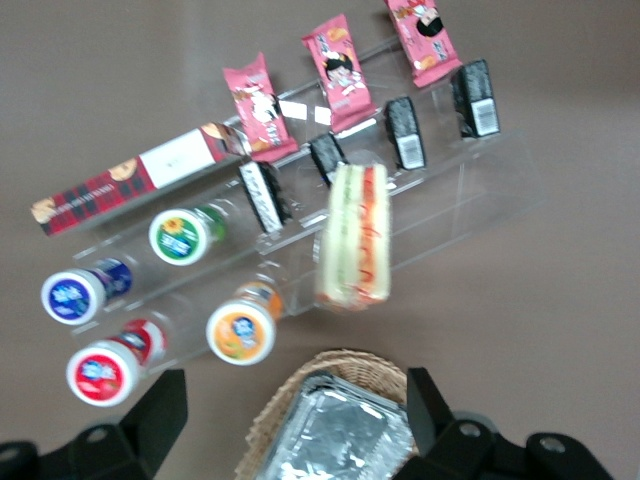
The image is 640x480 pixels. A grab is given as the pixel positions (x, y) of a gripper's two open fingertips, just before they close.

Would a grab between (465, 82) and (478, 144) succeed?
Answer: No

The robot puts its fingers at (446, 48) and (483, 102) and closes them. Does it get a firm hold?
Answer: No

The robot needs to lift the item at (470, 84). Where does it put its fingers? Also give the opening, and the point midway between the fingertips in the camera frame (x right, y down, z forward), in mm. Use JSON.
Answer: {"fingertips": [[441, 119], [503, 108]], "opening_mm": 66, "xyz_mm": [157, -135, 408]}

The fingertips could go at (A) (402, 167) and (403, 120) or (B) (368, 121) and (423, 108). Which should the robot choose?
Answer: B

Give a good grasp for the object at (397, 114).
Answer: [[378, 146], [424, 132]]

